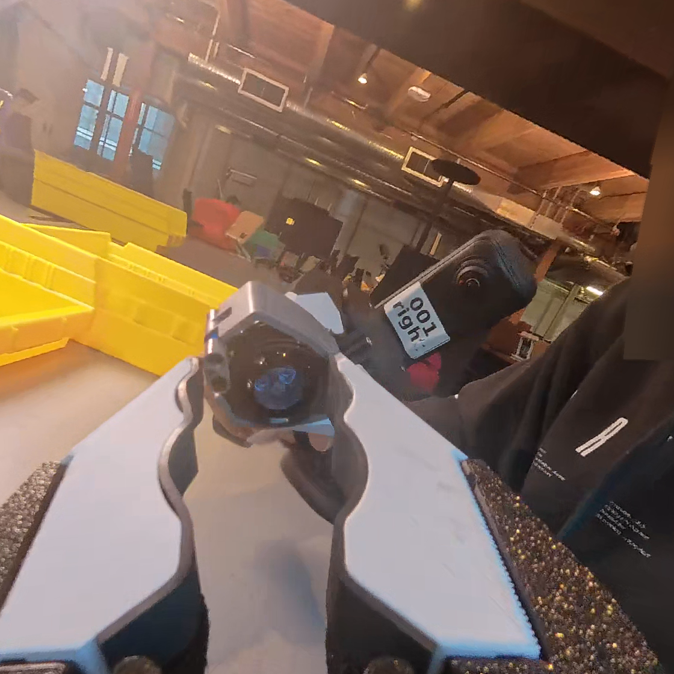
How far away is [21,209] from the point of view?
896 millimetres

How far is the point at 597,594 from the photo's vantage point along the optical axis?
0.070 metres

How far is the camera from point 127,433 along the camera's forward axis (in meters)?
0.095

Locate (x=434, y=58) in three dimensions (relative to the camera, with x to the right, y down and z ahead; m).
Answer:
(0.673, -1.994, 4.133)

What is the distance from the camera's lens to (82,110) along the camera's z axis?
4563mm

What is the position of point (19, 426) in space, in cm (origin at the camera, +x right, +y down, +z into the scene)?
(-23.1, 6.7, 31.8)

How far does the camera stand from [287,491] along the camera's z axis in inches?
15.96

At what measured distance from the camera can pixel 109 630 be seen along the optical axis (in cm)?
5.5

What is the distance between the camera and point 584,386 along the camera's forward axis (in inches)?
13.76

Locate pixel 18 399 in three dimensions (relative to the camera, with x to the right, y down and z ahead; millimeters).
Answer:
(-254, 52, 352)

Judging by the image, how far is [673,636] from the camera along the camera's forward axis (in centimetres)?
20.1

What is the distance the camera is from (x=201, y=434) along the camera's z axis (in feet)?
1.439
